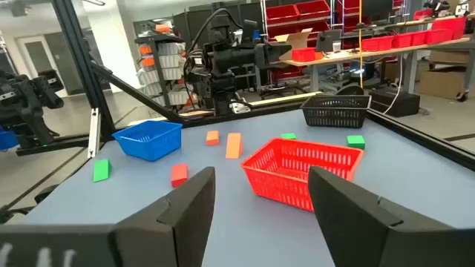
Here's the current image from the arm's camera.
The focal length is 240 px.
**If a left-to-right scan line sweeps across the photo, does it pass the gripper after or before the red block seen at (179, 169)?
(a) after (b) before**
a

**Would nudging the red block seen at (179, 169) a little to the left in the camera's view make the gap between the red block seen at (179, 169) and the gripper larger or smaller?
(a) larger (b) smaller**
a

